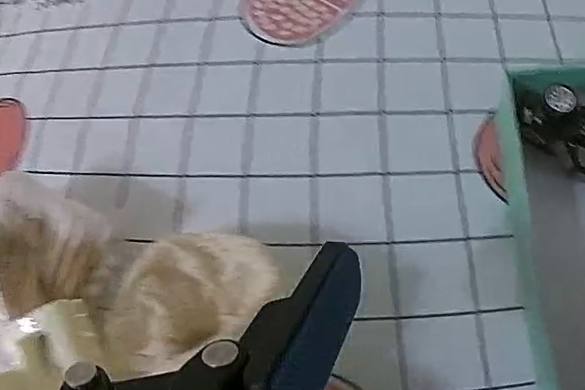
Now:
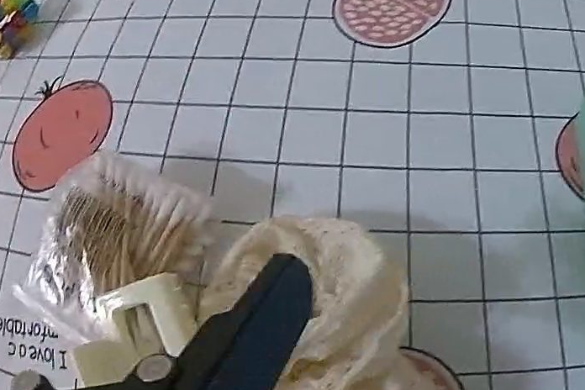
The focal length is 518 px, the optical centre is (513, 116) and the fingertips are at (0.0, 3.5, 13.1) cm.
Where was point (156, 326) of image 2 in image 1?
[60, 354]
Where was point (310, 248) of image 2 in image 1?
[210, 267]
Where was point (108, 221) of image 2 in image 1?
[14, 246]
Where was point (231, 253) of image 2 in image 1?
[130, 275]
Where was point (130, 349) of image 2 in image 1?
[40, 378]
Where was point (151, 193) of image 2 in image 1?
[52, 215]
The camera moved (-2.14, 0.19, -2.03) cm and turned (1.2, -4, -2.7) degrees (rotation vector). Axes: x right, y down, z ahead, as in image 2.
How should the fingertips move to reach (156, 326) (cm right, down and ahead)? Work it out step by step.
Match in image 1: (60, 354)
Lens distortion: too large to triangulate
Depth by eye ≈ 12.7 cm
Right of the camera ≈ -11.5 cm
Down from the camera ≈ 6.7 cm
Offset = (right, down, depth) − fingertips = (-11.5, 6.7, 12.7) − (0.0, 3.5, 13.1) = (-11.5, 3.2, -0.4) cm
If I closed now, would that point be between the fingertips? no
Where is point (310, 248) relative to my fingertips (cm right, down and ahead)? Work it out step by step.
Match in image 1: (210, 267)
Lens distortion: too large to triangulate
Depth by eye ≈ 17.4 cm
Right of the camera ≈ -7.4 cm
Down from the camera ≈ 4.8 cm
Offset = (right, down, depth) − fingertips = (-7.4, 4.8, 17.4) − (0.0, 3.5, 13.1) = (-7.4, 1.3, 4.3) cm
If I closed now, would that point be between the fingertips? no
